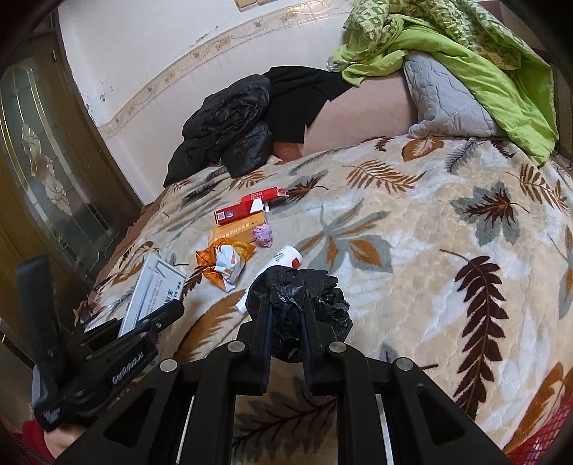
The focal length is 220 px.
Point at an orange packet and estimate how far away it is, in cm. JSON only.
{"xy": [236, 233], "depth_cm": 34.3}
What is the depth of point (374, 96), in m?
0.499
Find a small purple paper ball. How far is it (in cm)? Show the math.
Position in the image: (263, 234)
Edges: (259, 225), (266, 247)
Size in the image = sqrt((266 - 259)^2 + (247 - 225)^2) = 23 px
Actual size: about 3.6 cm
Depth = focal length * actual size / size in the image = 220 * 3.6 / 23 = 34.4 cm
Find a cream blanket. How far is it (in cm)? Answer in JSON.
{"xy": [412, 229], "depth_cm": 24.4}
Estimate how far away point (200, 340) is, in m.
0.230
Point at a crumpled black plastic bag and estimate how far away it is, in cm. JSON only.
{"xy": [297, 300], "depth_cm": 11.6}
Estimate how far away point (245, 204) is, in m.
0.362
